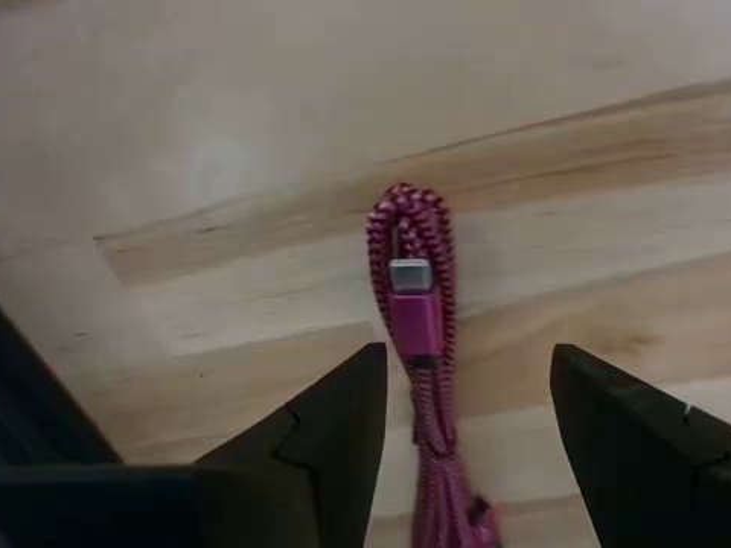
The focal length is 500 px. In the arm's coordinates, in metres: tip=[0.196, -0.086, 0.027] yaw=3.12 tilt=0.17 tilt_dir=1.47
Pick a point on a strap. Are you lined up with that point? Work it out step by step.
Strap: at (421, 305)
Where the gripper would land: (460, 250)
Gap right in the picture: about -0.012 m
Gap up in the picture: about -0.006 m
Picture right, in the arm's axes = (cos(yaw), sin(yaw)) = (cos(3.12), sin(3.12)) = (-1.000, 0.022)
Picture up, in the arm's axes = (-sin(yaw), cos(yaw)) = (-0.022, -1.000)
Move = gap right * picture right + gap up * picture up = -0.012 * (-1.000, 0.022) + (-0.006) * (-0.022, -1.000) = (0.012, 0.006) m
Goal = tip + move = (0.196, -0.086) + (0.012, 0.006) = (0.208, -0.080) m
Length of the move = sqrt(0.012^2 + 0.006^2) = 0.013 m
Lined up (within 0.02 m)? 0.013 < 0.02, so yes
